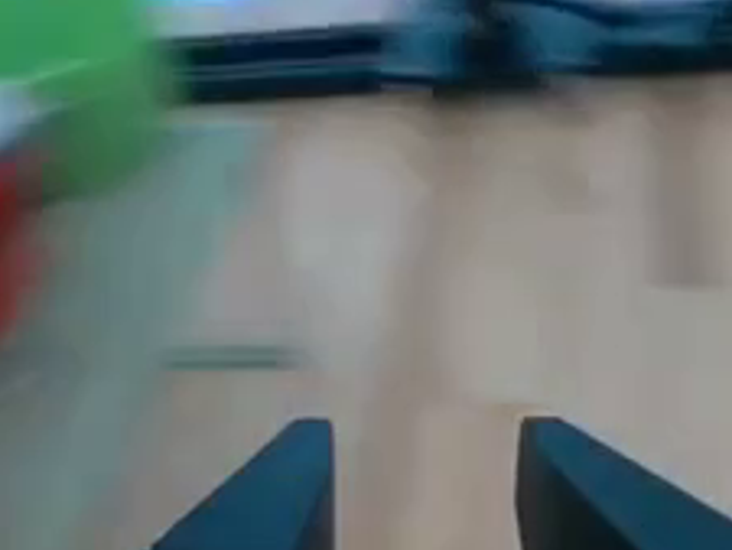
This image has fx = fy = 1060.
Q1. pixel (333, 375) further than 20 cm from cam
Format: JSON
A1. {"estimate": true}

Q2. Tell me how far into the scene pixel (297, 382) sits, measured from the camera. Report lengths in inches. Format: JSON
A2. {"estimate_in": 20.7}

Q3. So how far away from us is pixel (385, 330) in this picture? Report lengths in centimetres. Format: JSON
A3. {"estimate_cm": 54.7}

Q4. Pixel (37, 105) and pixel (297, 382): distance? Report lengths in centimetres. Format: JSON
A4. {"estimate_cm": 19.9}

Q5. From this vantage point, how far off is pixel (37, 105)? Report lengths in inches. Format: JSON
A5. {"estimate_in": 15.3}

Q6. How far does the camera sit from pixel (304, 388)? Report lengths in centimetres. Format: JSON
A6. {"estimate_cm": 52.0}

